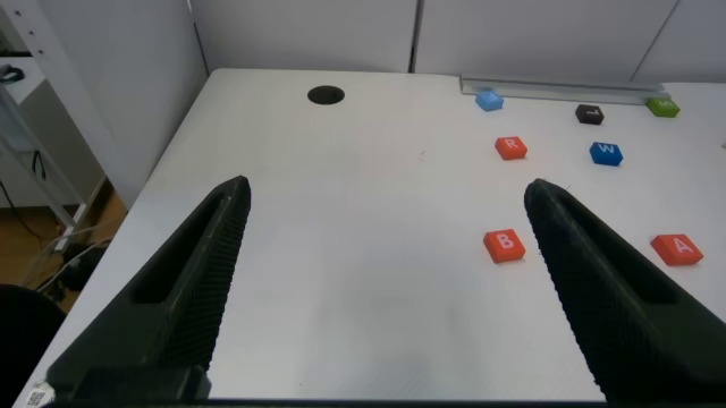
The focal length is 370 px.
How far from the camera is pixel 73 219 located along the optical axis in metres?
1.241

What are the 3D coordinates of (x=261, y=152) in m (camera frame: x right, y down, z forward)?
(-0.124, -0.066, 0.482)

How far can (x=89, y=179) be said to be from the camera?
1301 millimetres

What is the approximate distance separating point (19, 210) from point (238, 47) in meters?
1.275

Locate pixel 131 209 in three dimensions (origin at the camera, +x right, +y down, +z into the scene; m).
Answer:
(-0.276, 0.008, 0.446)

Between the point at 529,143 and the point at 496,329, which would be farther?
the point at 529,143

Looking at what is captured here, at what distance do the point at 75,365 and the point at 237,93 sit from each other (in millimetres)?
579

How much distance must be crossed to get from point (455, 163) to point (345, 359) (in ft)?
0.946

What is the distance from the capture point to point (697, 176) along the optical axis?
0.473 m

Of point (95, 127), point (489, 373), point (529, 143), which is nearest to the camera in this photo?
point (489, 373)

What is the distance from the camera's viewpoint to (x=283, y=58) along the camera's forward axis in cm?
64.6

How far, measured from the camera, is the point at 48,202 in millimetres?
1181

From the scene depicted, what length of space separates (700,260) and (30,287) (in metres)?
1.574

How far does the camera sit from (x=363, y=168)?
1.524 ft

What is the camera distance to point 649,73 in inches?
25.73

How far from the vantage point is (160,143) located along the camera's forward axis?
1.588 ft

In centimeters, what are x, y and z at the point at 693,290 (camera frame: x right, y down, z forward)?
(33.0, 8.6, 35.4)

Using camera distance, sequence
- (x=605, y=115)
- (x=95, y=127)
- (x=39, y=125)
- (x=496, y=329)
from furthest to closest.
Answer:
(x=39, y=125)
(x=605, y=115)
(x=95, y=127)
(x=496, y=329)

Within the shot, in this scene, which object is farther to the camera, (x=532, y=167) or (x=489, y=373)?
(x=532, y=167)

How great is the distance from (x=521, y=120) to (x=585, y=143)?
0.306 ft

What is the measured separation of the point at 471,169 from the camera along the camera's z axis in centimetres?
47.0

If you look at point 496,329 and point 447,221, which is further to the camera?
point 447,221

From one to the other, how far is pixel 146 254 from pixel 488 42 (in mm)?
576
